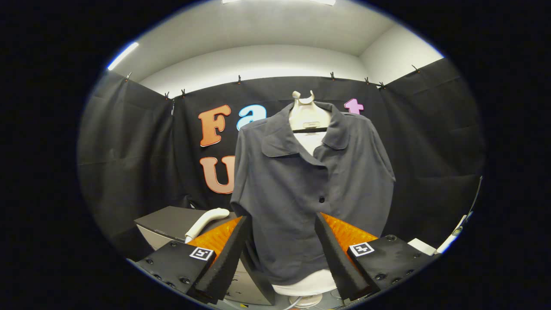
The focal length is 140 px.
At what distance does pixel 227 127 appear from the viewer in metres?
1.082

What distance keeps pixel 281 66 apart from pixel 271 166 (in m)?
1.352

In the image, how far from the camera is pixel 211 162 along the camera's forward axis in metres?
1.065

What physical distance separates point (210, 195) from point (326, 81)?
4.956 feet

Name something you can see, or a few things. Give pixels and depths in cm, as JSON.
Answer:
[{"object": "garment steamer", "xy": [206, 220], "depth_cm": 44.5}, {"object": "white mannequin torso", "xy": [305, 122], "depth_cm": 37.0}, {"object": "grey box", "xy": [171, 222], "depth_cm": 42.3}, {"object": "dark grey short-sleeved shirt", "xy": [309, 180], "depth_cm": 33.1}]

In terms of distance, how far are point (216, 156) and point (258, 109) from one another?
1.800 feet

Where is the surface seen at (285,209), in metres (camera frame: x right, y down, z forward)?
(0.024, 0.155, 0.327)

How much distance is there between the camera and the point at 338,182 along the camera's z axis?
0.327 m

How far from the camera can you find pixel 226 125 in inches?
42.71

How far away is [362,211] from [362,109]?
102.7cm

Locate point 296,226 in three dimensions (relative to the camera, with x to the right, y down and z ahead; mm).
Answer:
(54, 208, 317)

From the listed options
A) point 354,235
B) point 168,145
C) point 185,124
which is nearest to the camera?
point 354,235

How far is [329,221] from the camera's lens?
0.119 metres

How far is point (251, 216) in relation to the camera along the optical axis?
294 mm

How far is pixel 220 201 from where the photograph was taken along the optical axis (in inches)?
41.39

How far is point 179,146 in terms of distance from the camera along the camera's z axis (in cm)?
108.3

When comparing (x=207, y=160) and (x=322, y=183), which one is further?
(x=207, y=160)

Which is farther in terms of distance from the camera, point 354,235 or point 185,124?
point 185,124
